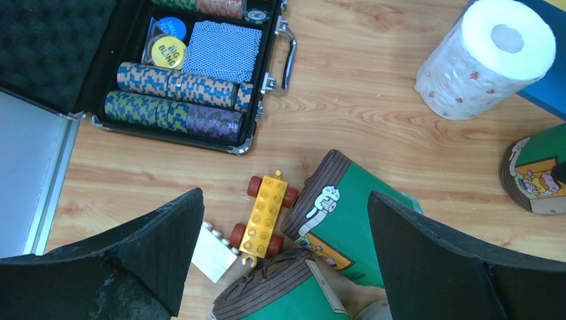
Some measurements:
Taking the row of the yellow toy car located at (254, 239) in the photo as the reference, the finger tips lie above it.
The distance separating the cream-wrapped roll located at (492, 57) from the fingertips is 32 cm.
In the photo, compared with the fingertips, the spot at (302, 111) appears higher.
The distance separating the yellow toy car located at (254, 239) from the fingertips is 21 cm.
